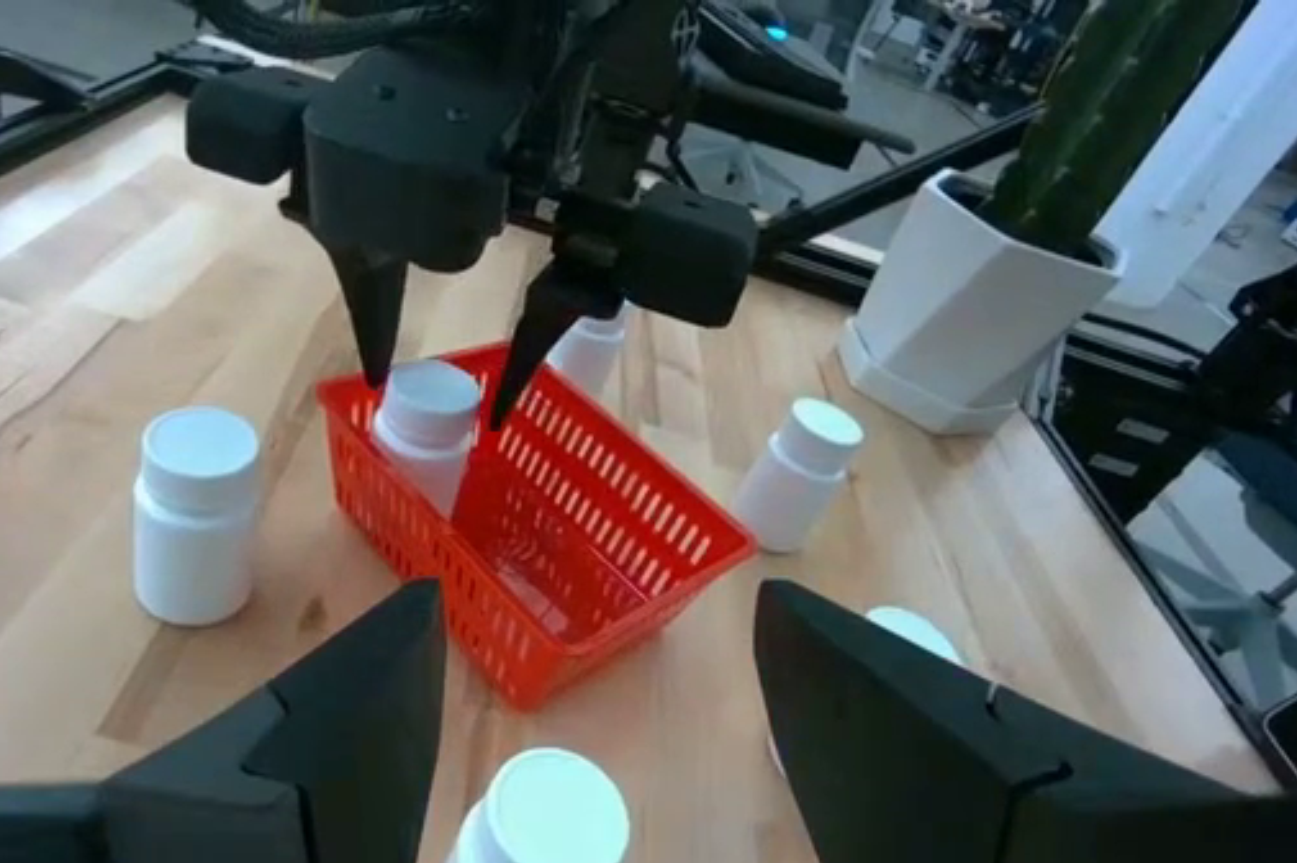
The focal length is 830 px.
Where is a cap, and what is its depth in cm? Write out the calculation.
Position in the image: (199, 445)
Opposite edges: (142, 458), (255, 458)
Size in pixels = 255 - 142 = 113 px
True size ≈ 3.3 cm
Distance = focal length × true size / size in pixels = 830 × 3.3 / 113 = 24.2 cm
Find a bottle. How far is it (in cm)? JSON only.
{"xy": [540, 843], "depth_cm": 19.2}
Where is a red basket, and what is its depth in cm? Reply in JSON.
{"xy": [586, 540], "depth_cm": 37.9}
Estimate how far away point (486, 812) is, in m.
0.196
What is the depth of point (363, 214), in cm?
21.5
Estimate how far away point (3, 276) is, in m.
0.419
